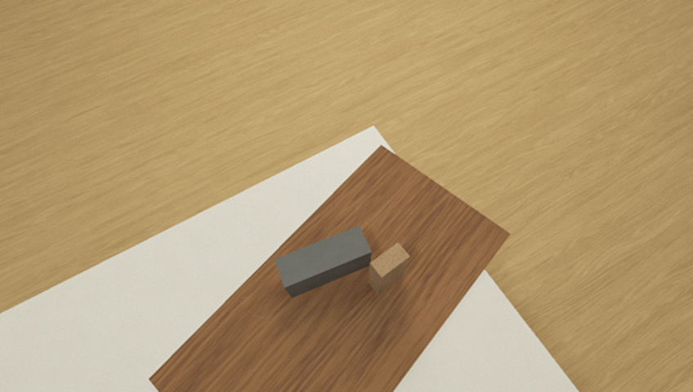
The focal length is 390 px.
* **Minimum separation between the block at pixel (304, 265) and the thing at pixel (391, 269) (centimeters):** 2.2
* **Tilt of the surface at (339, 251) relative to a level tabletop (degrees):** 0
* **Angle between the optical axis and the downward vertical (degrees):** 27
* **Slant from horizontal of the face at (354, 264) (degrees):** 90
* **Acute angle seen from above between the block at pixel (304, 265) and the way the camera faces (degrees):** 71
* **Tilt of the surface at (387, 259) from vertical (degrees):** 90
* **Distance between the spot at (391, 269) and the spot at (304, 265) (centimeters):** 14.4
